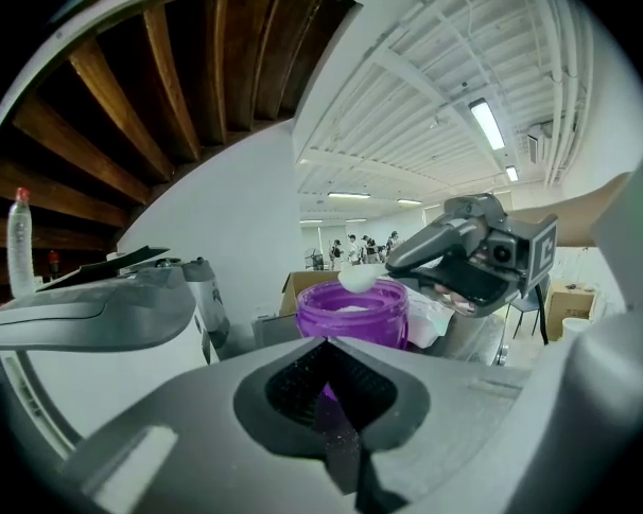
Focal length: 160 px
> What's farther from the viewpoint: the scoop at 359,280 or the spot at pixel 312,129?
the spot at pixel 312,129
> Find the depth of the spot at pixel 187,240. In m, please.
1.064m
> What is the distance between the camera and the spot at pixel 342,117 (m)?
1.495m
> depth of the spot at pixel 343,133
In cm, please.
179.8cm
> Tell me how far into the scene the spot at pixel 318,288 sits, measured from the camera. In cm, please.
29.8cm
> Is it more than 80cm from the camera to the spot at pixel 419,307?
no
